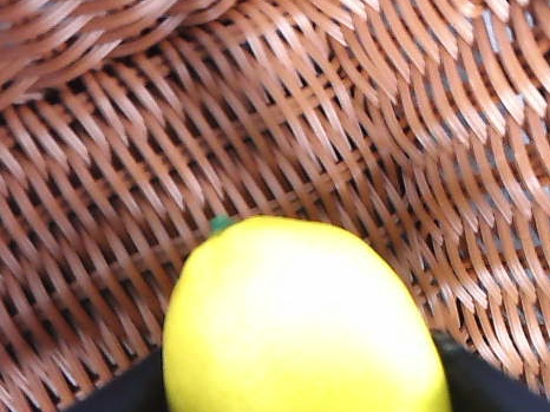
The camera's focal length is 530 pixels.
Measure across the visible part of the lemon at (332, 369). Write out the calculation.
Physical size ~ 5.3 cm
Endpoints: (163, 369), (444, 369)
Apparent size = 444 - 163 = 281 px
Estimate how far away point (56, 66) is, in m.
0.13
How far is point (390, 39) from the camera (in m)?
0.13
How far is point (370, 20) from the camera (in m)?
0.14
